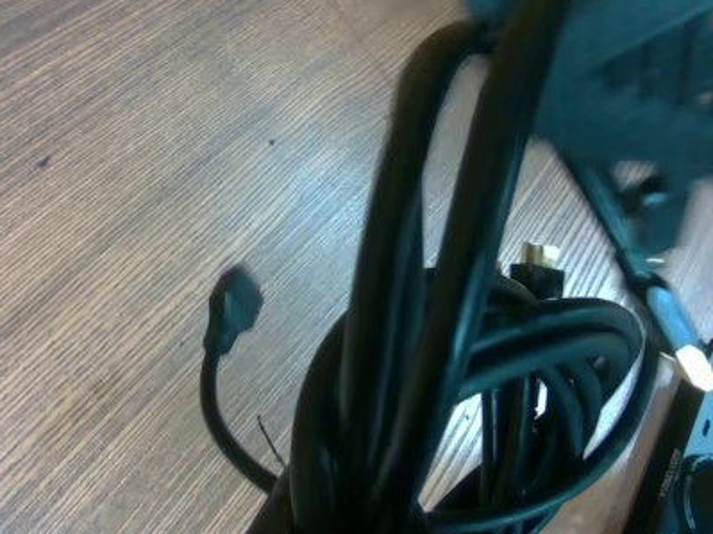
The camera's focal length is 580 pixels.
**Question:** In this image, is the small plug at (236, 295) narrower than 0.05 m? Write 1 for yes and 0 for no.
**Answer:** 1

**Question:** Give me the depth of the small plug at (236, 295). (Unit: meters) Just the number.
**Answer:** 0.319

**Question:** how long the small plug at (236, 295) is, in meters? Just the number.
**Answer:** 0.047

